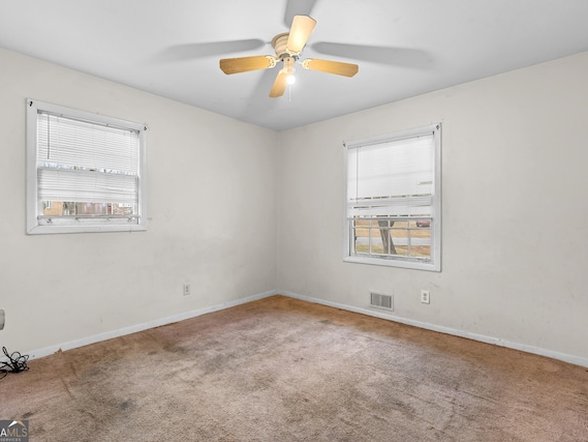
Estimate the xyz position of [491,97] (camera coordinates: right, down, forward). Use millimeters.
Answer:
(1826, -1137, 3050)

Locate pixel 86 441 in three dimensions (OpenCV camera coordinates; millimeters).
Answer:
(-1093, 1159, 1732)

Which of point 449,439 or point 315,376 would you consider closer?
point 449,439

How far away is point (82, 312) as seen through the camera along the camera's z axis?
299 centimetres

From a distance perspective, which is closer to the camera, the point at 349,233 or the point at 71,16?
the point at 71,16

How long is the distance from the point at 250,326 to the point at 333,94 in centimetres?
260

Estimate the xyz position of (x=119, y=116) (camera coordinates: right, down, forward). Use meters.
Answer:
(-1.71, -1.02, 3.23)

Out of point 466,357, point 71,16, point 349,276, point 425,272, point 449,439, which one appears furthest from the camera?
point 349,276

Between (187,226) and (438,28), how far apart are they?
3033 mm

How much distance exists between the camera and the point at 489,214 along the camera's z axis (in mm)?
3069

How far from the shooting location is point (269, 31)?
234cm

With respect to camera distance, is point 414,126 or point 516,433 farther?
point 414,126

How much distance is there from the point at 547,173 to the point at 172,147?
3.61 m

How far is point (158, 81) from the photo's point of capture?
314 cm

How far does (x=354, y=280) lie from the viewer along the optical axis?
13.3 ft

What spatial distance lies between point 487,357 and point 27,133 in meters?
4.21

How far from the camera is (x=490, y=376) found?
2.44 meters

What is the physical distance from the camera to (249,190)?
4515 millimetres

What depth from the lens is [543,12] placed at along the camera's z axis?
2.13 metres

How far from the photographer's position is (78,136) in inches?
118

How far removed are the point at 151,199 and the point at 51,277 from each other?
3.71ft

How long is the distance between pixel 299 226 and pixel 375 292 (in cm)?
141

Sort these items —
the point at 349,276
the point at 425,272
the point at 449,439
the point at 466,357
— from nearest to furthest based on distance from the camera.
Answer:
the point at 449,439 → the point at 466,357 → the point at 425,272 → the point at 349,276
